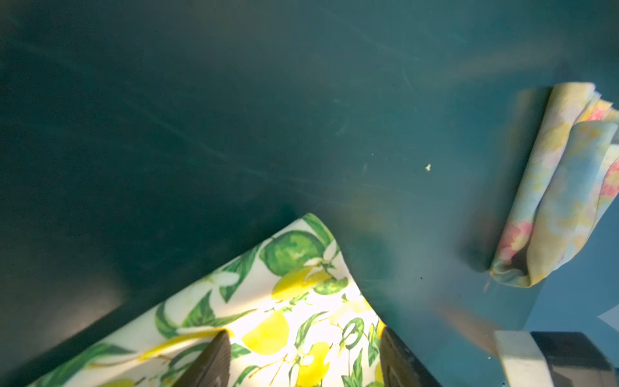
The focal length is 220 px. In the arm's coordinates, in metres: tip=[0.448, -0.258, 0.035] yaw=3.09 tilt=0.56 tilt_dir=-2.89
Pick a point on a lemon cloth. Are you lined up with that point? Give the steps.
Lemon cloth: at (295, 313)
Where the gripper would land: (300, 312)
Offset right in the picture ≈ -0.002 m
Offset up in the picture ≈ 0.000 m
Picture right, in the arm's axes = (cos(yaw), sin(yaw)) = (cos(3.09), sin(3.09)) = (-0.999, 0.052)
Picture up, in the arm's axes = (-sin(yaw), cos(yaw)) = (-0.052, -0.999)
Move = offset right · picture right + offset up · picture up = -0.002 · (-0.999, 0.052) + 0.000 · (-0.052, -0.999) = (0.002, 0.000) m
Goal = tip + move = (0.448, -0.258) + (0.002, 0.000) = (0.450, -0.258) m
Length of the move = √(0.002² + 0.000²) = 0.002 m
Lined up (within 0.02 m)? 0.002 < 0.02, so yes
